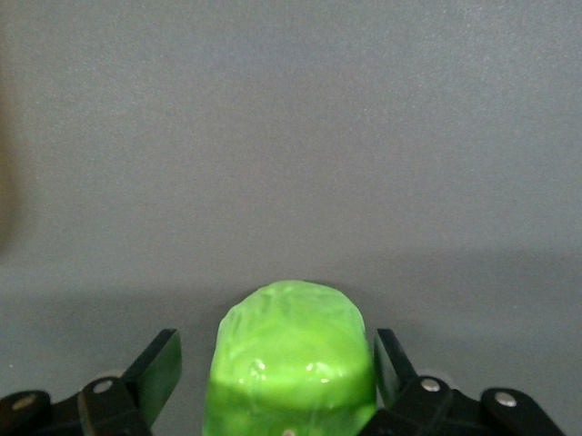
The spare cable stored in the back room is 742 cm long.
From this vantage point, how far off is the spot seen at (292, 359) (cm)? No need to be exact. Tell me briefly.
The camera is 12cm from the spot seen at (292, 359).
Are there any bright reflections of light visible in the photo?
Yes, there are small bright highlights on the shiny green object.
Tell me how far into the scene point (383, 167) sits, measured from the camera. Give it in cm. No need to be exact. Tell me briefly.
It's 17cm away.
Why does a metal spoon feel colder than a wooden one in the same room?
Metal conducts heat away from your hand faster than wood does.
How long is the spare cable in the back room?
The spare cable is 742 cm long.
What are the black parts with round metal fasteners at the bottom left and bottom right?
They are the two fingers of the gripper.
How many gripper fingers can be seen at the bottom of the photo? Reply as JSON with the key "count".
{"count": 2}
